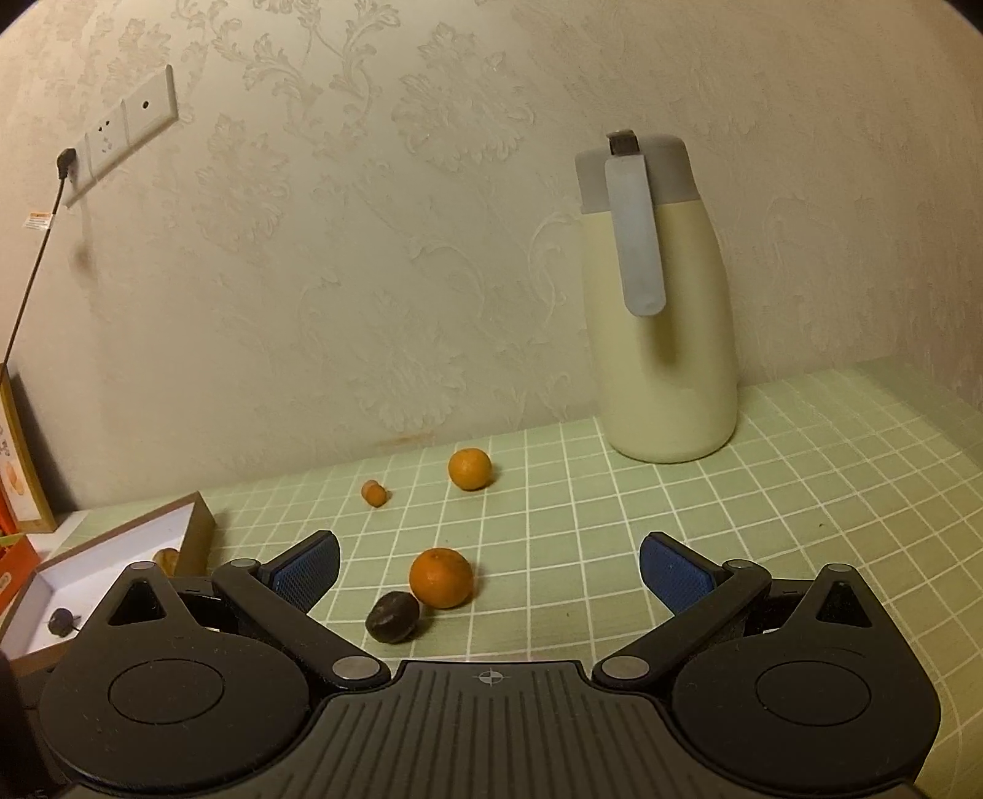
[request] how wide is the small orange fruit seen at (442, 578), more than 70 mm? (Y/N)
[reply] N
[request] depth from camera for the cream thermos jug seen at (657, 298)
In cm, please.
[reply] Along the camera's viewing axis, the cream thermos jug seen at (657, 298) is 27.2 cm out.
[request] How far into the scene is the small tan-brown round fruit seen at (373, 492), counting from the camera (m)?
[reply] The estimated depth of the small tan-brown round fruit seen at (373, 492) from the camera is 0.424 m.
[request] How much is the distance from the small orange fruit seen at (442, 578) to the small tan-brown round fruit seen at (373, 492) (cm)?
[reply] Taking depth into account, the small orange fruit seen at (442, 578) and the small tan-brown round fruit seen at (373, 492) are 16.7 cm apart.
